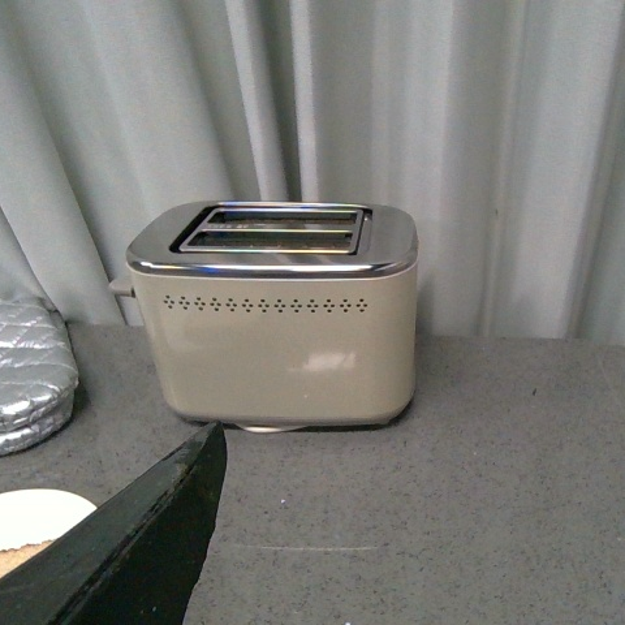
<question>need the TCP aimed at the bread, camera frame up or down?</question>
<answer>down</answer>
<question>whats the distance gripper tips -> the toaster</question>
<answer>0.342 metres</answer>
<question>left or right for the bread</question>
<answer>left</answer>
<question>Please report the distance between the lens and the bread.</question>
<answer>0.380 metres</answer>
